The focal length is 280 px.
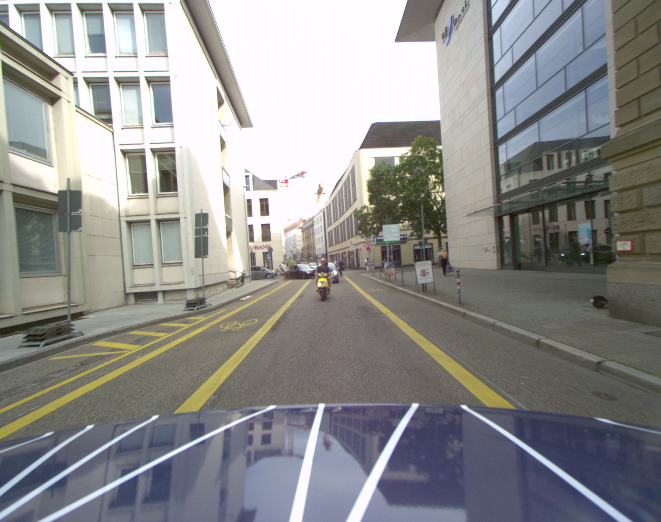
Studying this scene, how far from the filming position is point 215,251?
1573 centimetres

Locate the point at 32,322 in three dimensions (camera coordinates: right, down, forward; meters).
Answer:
(-8.78, 1.81, 7.84)

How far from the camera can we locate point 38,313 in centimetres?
834

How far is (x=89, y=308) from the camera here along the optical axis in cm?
979

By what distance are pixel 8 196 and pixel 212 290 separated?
28.3 ft

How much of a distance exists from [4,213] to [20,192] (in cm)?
82

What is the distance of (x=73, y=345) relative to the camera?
6557mm

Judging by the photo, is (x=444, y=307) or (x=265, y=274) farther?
(x=265, y=274)

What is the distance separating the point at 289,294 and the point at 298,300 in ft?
9.97

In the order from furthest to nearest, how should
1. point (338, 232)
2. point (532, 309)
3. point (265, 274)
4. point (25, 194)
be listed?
point (338, 232)
point (265, 274)
point (25, 194)
point (532, 309)

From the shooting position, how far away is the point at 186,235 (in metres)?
12.4

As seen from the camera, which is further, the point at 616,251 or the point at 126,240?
the point at 126,240

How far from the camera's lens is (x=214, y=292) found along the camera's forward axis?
1540cm

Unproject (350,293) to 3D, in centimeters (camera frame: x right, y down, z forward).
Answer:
(96, 166, 1410)

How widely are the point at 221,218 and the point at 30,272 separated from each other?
9.71 m

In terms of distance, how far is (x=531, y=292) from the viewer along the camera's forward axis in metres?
9.30

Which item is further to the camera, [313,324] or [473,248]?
[473,248]

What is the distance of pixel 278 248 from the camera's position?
39958mm

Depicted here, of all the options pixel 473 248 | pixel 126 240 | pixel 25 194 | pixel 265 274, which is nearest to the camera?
pixel 25 194

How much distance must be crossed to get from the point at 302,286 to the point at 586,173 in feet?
52.0

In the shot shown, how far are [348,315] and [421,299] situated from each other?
3.50 metres

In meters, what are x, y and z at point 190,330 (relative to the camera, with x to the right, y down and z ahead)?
(-4.06, 2.02, 7.85)

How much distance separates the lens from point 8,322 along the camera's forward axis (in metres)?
7.23
